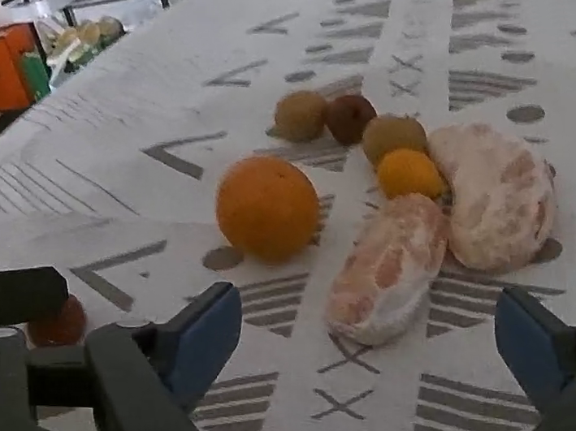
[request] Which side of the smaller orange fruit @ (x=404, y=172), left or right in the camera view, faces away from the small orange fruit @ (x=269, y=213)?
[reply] right
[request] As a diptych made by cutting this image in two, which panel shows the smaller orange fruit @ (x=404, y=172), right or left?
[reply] right
